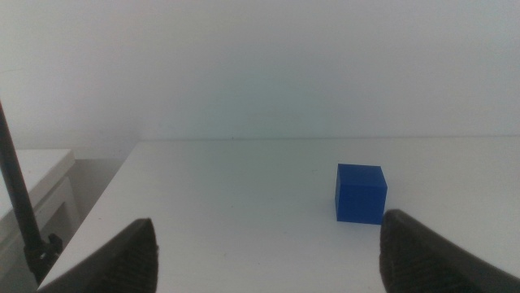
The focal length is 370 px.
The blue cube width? about 0.054 meters
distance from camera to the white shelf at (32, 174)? about 0.541 meters
